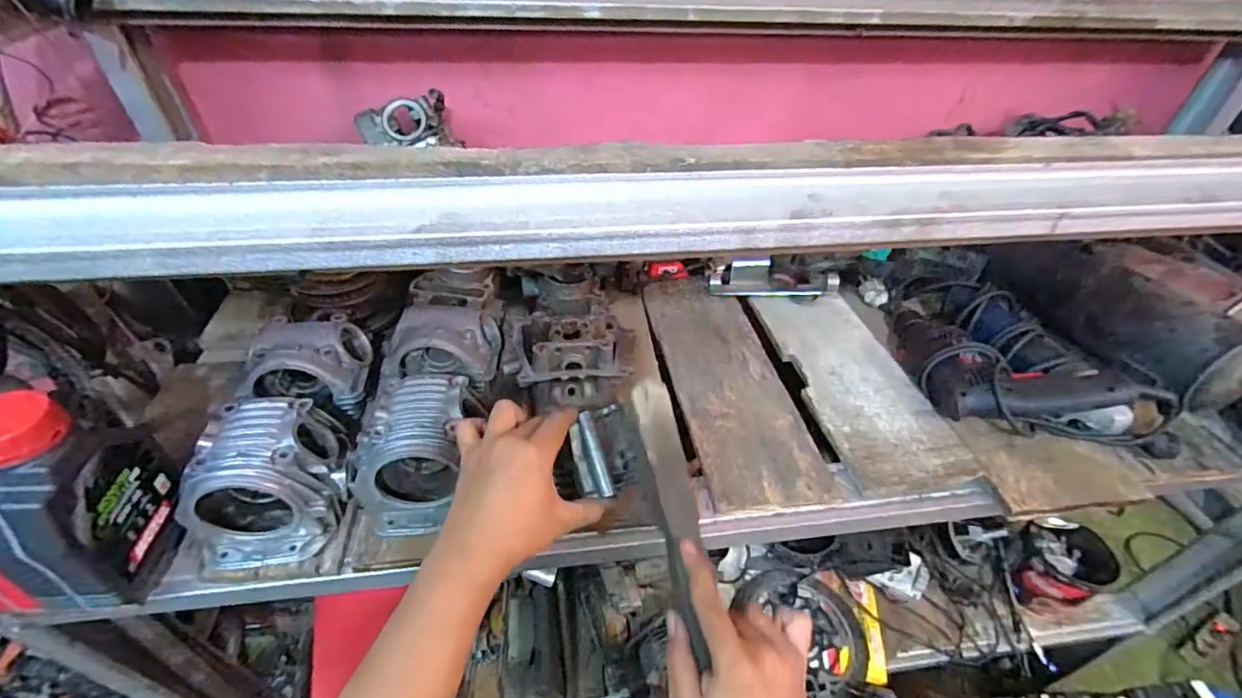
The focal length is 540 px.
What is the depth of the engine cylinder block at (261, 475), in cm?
51.4
